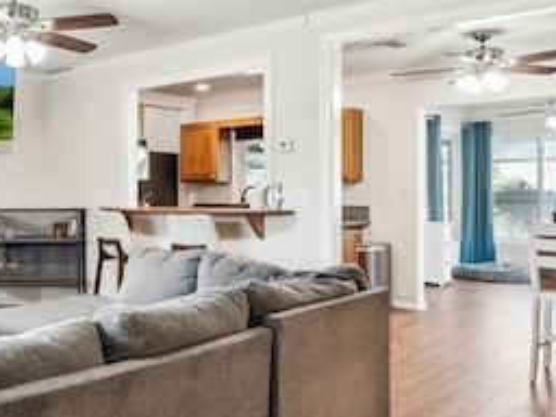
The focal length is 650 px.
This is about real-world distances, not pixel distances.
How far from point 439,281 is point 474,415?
5.28 m

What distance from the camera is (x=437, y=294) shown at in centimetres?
854

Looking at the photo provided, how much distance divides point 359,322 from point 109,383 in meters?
1.56

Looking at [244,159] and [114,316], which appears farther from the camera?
[244,159]

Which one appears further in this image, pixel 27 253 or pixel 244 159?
pixel 244 159

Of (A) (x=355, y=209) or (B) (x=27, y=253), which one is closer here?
(B) (x=27, y=253)

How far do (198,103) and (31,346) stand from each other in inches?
250

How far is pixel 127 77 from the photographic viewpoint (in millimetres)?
5869

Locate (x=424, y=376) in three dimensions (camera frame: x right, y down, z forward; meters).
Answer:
(0.94, 1.14, 4.79)

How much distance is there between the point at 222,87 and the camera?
746 centimetres

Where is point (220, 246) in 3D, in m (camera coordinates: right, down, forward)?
(-0.51, 0.32, 5.54)

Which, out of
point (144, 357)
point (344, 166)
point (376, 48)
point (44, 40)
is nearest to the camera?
point (144, 357)

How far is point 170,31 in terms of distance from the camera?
5.04m

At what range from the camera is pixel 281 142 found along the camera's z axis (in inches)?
196

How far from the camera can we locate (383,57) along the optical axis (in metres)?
6.36

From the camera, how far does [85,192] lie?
244 inches

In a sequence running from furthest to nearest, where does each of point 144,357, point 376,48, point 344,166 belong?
point 344,166, point 376,48, point 144,357

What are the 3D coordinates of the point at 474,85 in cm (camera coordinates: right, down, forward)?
(157, -104, 600)

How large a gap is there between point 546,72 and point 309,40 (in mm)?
2436

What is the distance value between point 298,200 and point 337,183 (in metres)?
0.30

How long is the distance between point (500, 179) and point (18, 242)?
8.28 meters

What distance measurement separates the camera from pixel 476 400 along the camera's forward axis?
4.30m

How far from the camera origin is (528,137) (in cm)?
1121
